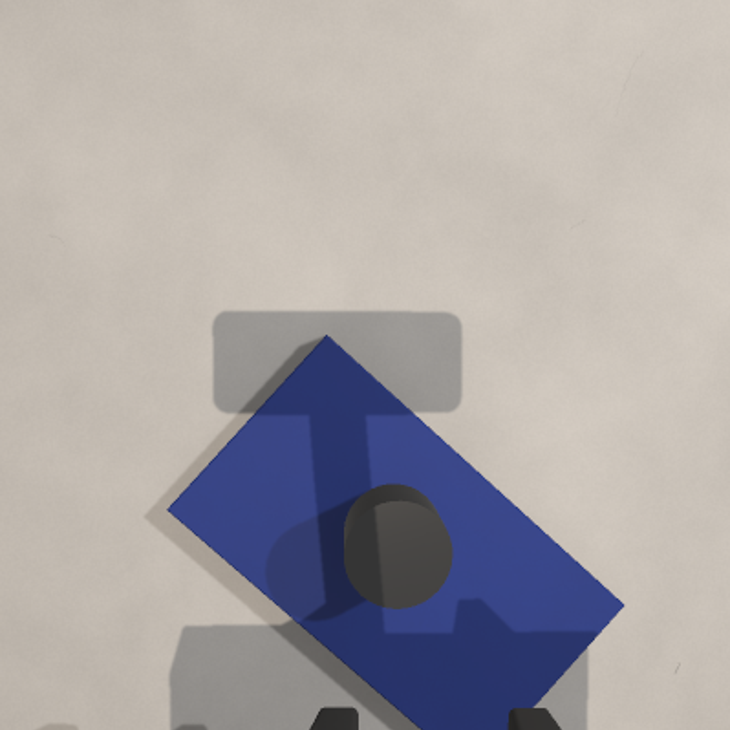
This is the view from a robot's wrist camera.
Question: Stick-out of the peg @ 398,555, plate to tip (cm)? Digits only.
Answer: 2.2

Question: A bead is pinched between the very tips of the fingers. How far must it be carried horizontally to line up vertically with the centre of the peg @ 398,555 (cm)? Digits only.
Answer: 2.0

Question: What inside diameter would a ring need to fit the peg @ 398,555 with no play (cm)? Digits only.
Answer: 2.6

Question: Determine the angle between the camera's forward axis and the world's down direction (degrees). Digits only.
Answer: 2

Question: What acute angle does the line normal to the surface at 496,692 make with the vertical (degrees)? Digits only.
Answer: 0

